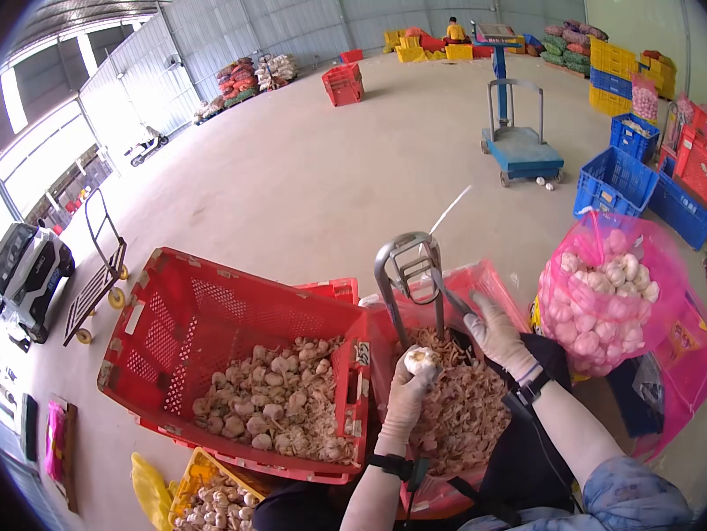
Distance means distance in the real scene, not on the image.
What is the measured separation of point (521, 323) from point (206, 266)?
0.863 metres

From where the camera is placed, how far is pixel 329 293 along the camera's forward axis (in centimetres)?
88.7

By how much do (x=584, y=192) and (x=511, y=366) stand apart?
1.336 metres

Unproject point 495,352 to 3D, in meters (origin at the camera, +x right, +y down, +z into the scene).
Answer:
(0.230, 0.144, 0.385)

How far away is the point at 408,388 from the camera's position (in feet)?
1.386

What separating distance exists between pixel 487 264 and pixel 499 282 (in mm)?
72

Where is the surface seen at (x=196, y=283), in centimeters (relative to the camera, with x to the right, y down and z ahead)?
(-47.1, 5.5, 72.2)

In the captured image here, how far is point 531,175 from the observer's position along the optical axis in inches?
57.32

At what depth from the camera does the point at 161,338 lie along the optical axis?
63.9 cm

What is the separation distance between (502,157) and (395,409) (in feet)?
5.601

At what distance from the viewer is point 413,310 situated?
0.821 m

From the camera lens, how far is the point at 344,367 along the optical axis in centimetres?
66.0

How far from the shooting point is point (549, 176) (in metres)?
1.472

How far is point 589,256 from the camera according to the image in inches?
17.00

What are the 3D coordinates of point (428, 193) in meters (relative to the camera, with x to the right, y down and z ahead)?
(0.481, -0.462, 1.669)

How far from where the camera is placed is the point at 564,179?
1.432m

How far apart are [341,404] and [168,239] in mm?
2655
